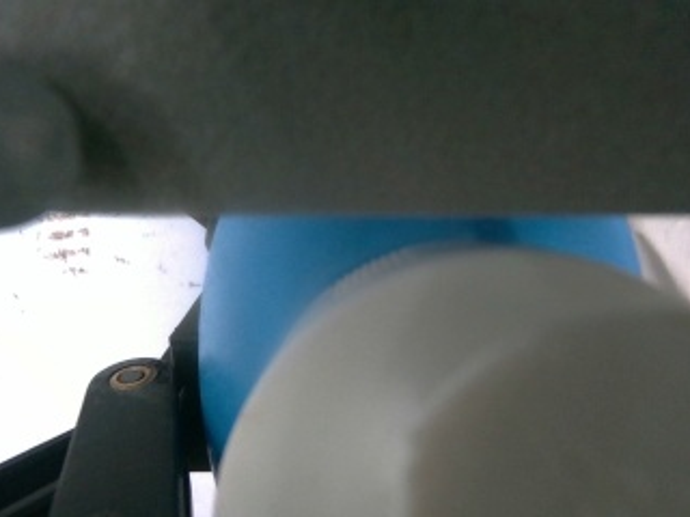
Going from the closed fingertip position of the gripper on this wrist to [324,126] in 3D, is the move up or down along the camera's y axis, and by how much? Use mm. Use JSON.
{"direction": "up", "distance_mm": 21}

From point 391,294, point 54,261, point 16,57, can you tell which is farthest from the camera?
point 54,261

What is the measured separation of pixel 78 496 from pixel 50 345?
0.258 meters

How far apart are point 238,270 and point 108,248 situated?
0.227 metres

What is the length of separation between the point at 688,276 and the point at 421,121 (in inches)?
14.37

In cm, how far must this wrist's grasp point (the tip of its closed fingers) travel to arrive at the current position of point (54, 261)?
23.7

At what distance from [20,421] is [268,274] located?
0.289 m

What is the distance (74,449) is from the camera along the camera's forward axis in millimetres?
69

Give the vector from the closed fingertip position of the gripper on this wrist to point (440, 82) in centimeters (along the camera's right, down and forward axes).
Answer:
(0.1, -2.4, -6.9)

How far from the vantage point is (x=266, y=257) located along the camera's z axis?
78mm

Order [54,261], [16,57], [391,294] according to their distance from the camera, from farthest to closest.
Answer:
[54,261]
[391,294]
[16,57]

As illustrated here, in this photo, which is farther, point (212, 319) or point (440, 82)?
point (212, 319)

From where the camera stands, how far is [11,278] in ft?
0.881

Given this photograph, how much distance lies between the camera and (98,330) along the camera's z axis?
0.909 ft

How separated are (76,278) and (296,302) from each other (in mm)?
249

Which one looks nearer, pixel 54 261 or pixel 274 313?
pixel 274 313

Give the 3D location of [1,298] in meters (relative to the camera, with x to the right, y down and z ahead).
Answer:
(-0.201, 0.023, 0.269)

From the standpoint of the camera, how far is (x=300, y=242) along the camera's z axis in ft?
0.246

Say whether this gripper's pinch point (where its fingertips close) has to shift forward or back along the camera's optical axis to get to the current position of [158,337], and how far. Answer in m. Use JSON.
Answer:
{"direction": "forward", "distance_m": 0.168}

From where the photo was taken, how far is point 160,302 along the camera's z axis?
0.916 feet

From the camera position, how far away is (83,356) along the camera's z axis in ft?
0.912

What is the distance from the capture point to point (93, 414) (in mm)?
77

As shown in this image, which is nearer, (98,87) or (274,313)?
(98,87)

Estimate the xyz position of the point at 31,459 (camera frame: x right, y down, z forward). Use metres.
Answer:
(-0.051, 0.033, 0.075)

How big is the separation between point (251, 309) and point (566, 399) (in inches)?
1.89

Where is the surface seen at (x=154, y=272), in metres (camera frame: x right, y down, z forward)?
(-0.114, 0.008, 0.277)

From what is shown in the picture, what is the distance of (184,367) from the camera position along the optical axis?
0.092 meters
